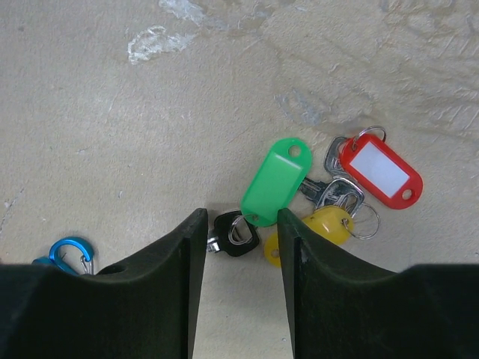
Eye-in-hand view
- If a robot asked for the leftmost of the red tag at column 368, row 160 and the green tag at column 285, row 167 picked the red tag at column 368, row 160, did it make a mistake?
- yes
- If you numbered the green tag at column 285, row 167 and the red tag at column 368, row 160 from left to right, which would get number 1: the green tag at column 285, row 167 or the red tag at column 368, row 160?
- the green tag
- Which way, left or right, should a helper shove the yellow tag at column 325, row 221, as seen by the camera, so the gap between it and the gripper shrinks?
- left
